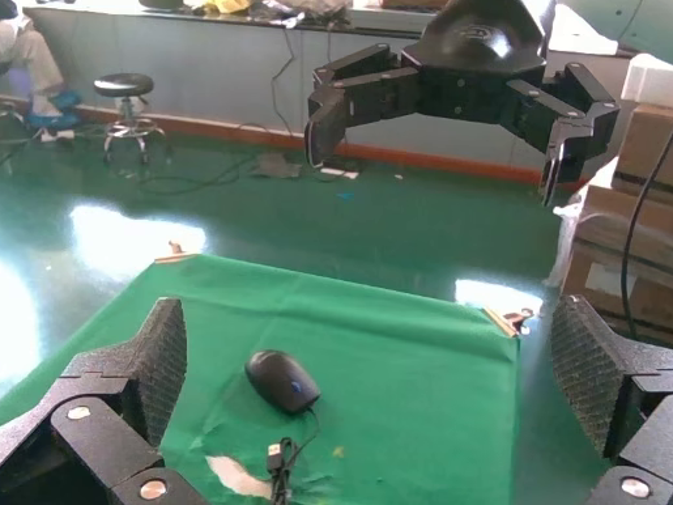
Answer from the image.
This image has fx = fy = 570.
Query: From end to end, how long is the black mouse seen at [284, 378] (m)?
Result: 0.096
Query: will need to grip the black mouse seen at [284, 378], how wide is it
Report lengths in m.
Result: 0.058
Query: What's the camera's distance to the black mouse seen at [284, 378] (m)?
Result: 0.662
